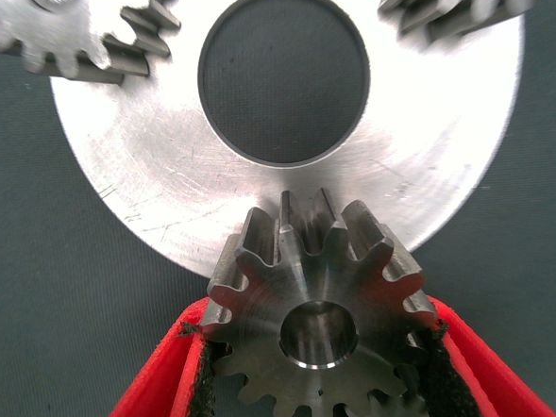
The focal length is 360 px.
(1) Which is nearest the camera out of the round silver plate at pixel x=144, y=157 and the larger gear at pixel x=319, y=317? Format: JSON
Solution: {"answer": "larger gear"}
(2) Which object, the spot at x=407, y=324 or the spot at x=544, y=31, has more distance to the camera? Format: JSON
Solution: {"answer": "spot at x=544, y=31"}
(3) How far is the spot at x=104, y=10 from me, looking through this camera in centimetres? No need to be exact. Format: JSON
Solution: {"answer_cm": 8}
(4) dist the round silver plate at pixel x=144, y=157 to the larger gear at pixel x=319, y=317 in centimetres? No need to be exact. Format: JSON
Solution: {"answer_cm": 7}
